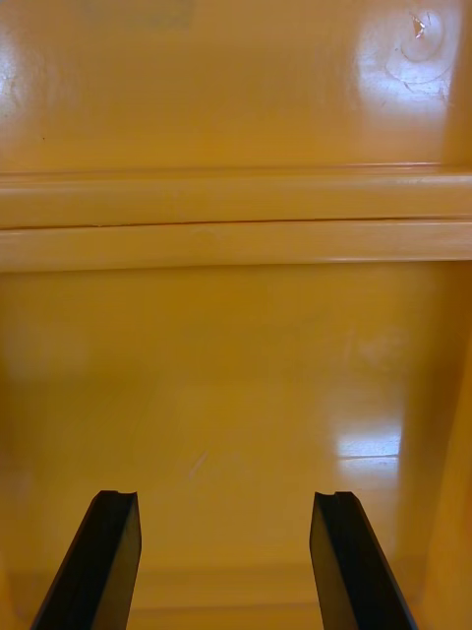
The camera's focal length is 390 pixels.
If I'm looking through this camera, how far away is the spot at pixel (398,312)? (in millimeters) 220 millimeters
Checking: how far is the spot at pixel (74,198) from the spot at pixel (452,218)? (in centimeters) 13.5 centimeters
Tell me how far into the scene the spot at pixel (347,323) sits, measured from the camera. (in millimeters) 220 millimeters
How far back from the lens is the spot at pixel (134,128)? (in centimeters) 18.4 centimeters
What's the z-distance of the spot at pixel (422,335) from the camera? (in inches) 8.9 inches
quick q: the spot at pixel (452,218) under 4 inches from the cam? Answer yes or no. No
